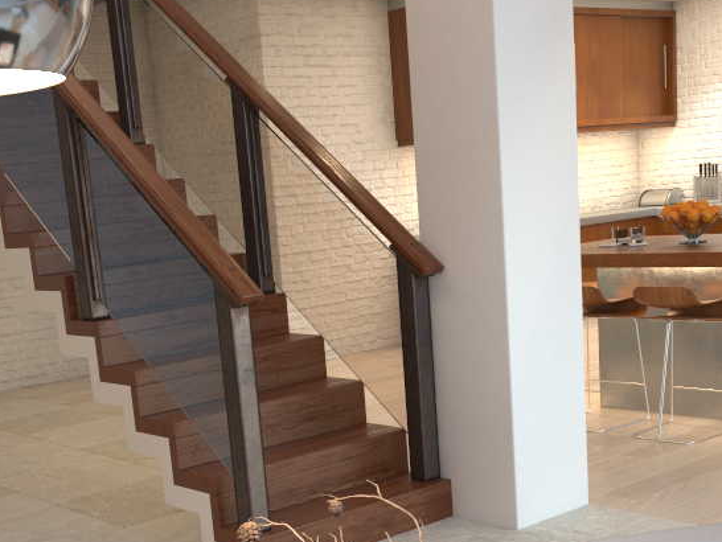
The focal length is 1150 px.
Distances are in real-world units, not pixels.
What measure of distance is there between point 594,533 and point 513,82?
171cm

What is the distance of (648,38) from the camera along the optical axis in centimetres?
1159

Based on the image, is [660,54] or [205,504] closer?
[205,504]

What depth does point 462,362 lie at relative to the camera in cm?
463

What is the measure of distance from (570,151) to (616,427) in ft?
6.76

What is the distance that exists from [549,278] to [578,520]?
97cm

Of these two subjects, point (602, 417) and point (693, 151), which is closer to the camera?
point (602, 417)

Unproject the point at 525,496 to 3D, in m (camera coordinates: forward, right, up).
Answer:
(4.51, 0.65, -0.89)

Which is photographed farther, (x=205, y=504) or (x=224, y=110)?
(x=224, y=110)

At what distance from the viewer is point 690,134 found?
11714mm

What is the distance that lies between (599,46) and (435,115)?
683 centimetres

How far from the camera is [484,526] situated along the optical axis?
456 cm

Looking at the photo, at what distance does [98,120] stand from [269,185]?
97 centimetres

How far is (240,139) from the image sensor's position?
17.7 feet

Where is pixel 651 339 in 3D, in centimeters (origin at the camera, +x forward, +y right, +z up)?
(646, 159, -38)

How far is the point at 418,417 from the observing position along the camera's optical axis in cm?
471

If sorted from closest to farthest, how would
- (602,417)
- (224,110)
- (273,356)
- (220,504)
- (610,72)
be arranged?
(220,504) → (273,356) → (224,110) → (602,417) → (610,72)

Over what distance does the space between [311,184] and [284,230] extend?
29 centimetres

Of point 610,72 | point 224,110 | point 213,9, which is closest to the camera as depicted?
point 224,110

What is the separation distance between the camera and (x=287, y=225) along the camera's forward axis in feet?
17.3

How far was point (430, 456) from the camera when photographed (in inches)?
186

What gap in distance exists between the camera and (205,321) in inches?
167

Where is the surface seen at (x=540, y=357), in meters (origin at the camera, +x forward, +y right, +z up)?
(4.56, 0.70, -0.34)
